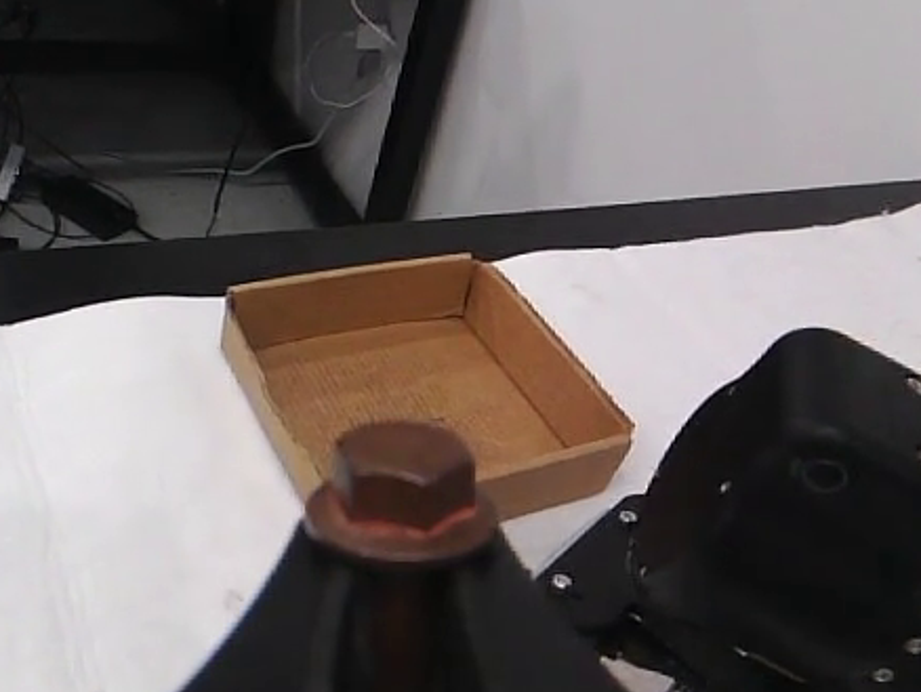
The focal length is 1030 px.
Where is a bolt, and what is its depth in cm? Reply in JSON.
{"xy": [400, 478], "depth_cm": 10.2}
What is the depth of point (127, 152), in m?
2.003
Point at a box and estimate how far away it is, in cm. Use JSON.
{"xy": [564, 459], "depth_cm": 47.7}
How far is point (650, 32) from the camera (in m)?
1.174
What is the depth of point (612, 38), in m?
1.232
